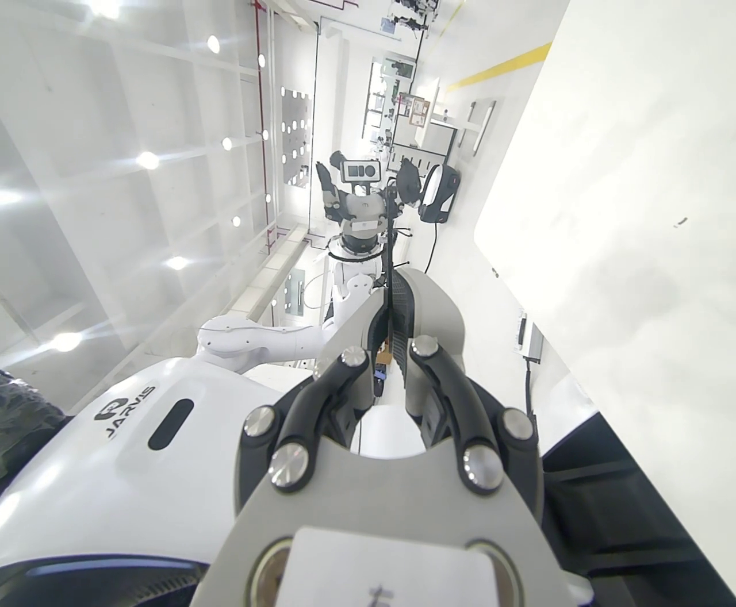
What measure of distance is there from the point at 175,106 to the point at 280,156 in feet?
9.63

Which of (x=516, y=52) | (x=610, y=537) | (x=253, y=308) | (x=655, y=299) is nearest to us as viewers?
(x=655, y=299)

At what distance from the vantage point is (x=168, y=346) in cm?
499.9

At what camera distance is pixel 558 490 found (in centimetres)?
61.0

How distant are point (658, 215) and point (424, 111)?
2713 mm

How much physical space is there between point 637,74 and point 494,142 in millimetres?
2224

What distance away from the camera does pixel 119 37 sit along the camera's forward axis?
3535mm

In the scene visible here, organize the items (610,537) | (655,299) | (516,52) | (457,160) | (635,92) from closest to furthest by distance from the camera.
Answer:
(655,299) < (635,92) < (610,537) < (516,52) < (457,160)

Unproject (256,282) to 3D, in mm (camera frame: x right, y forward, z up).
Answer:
(-3594, 6877, 37)

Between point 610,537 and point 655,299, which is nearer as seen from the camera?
point 655,299

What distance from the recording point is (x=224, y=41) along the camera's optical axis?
524.9 centimetres

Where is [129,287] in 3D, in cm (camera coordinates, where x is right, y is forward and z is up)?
(-431.4, 424.6, -5.3)

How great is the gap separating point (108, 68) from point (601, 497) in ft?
20.80

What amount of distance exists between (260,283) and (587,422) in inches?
290.17

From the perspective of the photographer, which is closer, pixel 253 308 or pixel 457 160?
pixel 457 160

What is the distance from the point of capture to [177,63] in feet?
14.53

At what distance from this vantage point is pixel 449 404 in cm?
7.2

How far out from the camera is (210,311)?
5894 mm

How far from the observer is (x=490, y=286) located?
191.4 centimetres

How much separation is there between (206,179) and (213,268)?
1906 millimetres

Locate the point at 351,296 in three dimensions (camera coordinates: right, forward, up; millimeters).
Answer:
(-81, 534, -26)

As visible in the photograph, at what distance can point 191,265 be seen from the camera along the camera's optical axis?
5.30m

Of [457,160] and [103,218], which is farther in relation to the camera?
[103,218]
